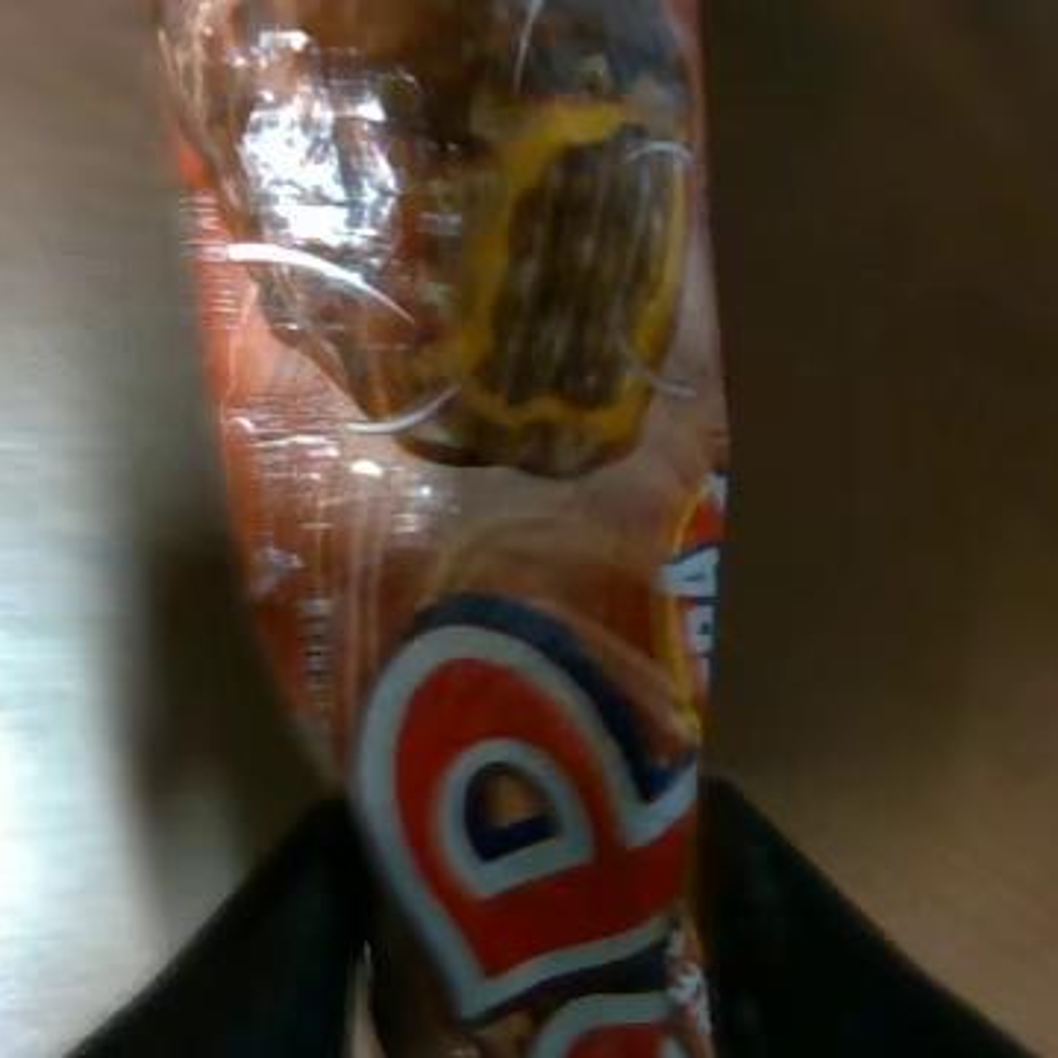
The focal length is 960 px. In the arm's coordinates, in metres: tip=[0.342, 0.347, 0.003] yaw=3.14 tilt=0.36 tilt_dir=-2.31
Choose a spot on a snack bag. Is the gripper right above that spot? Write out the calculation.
Snack bag: at (439, 148)
Spot straight below the gripper: (497, 875)
Error right in the picture ~ -0.009 m
Error up in the picture ~ 0.065 m
Picture right, in the arm's axes = (cos(yaw), sin(yaw)) = (cos(3.14), sin(3.14)) = (-1.000, 0.002)
Picture up, in the arm's axes = (-sin(yaw), cos(yaw)) = (-0.002, -1.000)
Move = error right * picture right + error up * picture up = -0.009 * (-1.000, 0.002) + 0.065 * (-0.002, -1.000) = (0.009, -0.065) m
Goal = tip + move = (0.342, 0.347) + (0.009, -0.065) = (0.351, 0.282) m
Length of the move = sqrt(0.009**2 + (-0.065)**2) = 0.066 m
Lined up (within 0.02 m)? 0.066 >= 0.02, so no
